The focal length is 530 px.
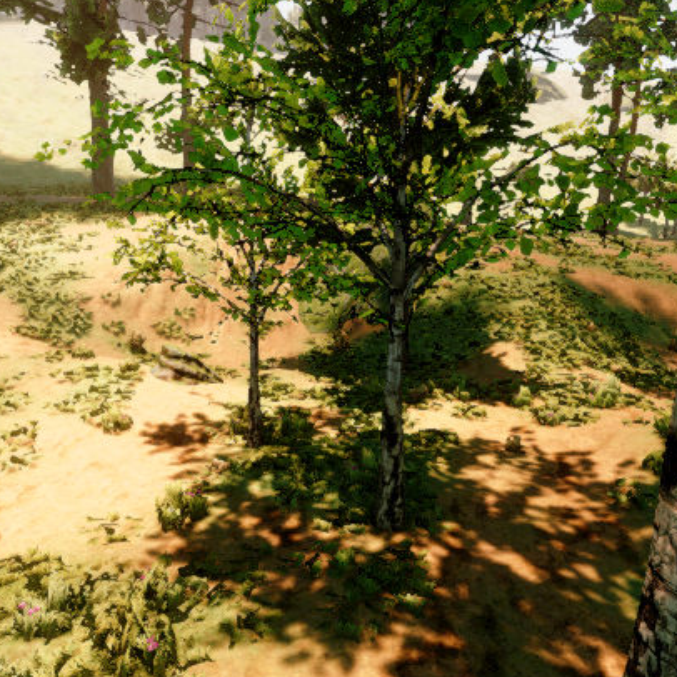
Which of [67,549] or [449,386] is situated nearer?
[67,549]

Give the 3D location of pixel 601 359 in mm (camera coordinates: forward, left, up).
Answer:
(15562, -7379, -539)

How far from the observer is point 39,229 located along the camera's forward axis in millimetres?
21815

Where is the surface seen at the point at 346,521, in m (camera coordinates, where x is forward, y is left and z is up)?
(7.35, -0.08, -2.44)

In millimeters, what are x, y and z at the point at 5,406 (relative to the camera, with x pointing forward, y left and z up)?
(10266, 6578, -1310)

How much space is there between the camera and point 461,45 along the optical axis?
4.86 meters

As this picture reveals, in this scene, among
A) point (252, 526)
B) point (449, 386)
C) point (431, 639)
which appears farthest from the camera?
point (449, 386)

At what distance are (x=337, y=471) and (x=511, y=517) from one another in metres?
2.71

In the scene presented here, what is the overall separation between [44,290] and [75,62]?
12.5 metres

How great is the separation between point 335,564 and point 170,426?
5.25 meters

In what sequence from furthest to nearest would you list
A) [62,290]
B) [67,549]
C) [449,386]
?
[62,290], [449,386], [67,549]

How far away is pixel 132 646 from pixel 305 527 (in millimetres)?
2794

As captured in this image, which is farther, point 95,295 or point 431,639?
point 95,295

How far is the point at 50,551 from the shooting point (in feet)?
21.5

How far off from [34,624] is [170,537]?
2.05 metres

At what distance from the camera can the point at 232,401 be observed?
11846mm

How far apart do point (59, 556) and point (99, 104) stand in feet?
17.3

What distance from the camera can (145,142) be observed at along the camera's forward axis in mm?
48210

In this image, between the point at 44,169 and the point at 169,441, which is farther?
the point at 44,169

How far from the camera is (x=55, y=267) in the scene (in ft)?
60.6

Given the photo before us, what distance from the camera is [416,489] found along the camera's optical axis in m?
8.26

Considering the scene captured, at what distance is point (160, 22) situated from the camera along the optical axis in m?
28.7

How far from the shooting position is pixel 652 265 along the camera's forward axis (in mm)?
21955
